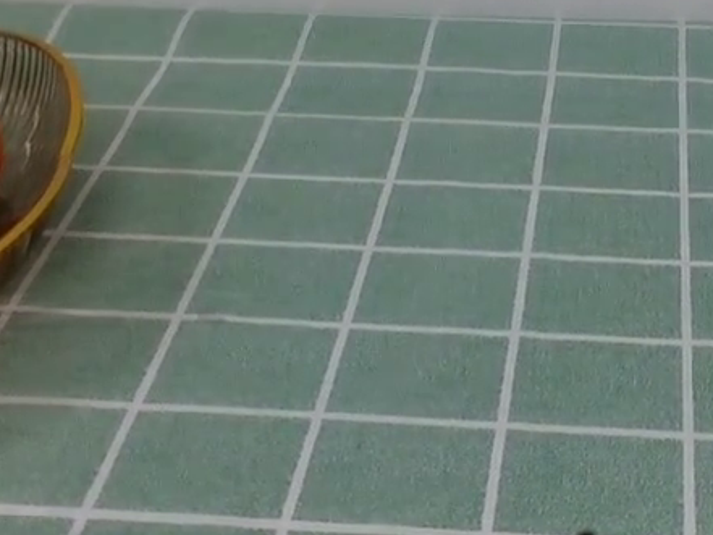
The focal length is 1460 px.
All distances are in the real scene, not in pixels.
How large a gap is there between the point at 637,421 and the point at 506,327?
53 millimetres

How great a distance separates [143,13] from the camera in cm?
59.3

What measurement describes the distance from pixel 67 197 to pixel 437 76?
0.142 m

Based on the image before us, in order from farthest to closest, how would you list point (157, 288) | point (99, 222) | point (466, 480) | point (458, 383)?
point (99, 222) → point (157, 288) → point (458, 383) → point (466, 480)

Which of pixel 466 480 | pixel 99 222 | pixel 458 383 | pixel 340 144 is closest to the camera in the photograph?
pixel 466 480

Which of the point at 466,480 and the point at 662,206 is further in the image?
the point at 662,206

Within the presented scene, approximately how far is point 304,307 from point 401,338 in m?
0.032

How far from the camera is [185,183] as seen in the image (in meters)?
0.486

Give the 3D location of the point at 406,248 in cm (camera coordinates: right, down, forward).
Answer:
(1.5, -0.6, 44.6)

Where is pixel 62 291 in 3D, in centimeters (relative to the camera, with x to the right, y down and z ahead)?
(-8.5, 0.7, 43.8)

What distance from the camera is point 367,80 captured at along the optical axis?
0.539m

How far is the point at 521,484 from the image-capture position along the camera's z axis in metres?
0.358

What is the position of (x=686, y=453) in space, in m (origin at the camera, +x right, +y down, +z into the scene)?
(0.083, 0.047, 0.363)

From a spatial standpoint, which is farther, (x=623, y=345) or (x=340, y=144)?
(x=340, y=144)

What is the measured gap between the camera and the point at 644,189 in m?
0.467

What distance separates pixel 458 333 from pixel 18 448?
4.71 inches

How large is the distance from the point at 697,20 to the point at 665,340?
0.210 metres

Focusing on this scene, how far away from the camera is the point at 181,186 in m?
0.485

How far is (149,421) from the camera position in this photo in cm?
38.8

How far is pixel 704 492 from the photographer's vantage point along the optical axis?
0.352 metres

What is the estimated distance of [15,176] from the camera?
0.464 meters

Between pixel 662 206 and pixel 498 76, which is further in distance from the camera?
pixel 498 76
